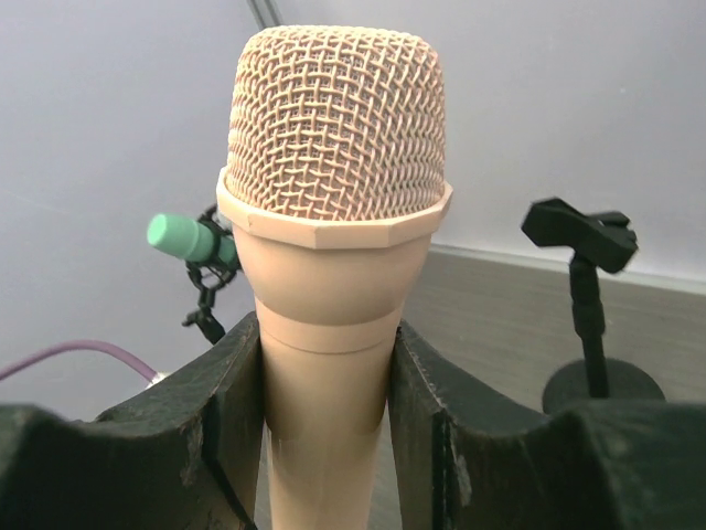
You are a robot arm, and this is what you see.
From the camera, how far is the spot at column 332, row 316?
10.1 cm
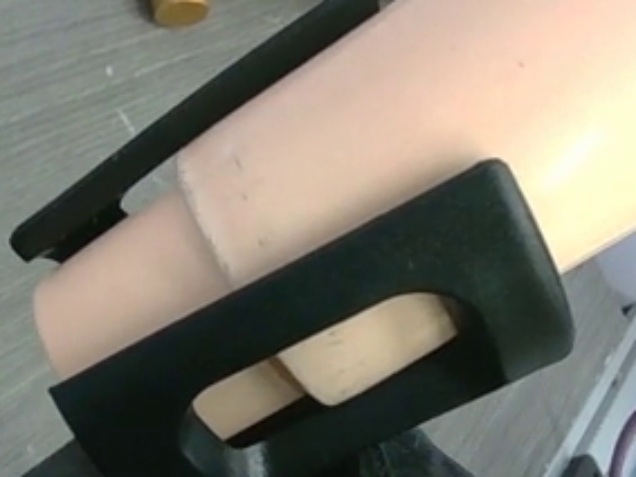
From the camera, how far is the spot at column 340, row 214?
8.8 cm
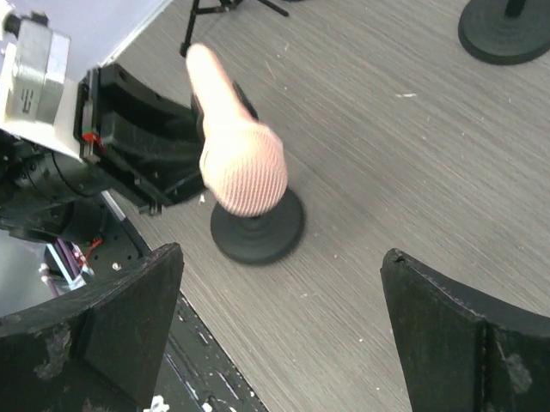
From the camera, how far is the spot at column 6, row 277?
58.3 cm
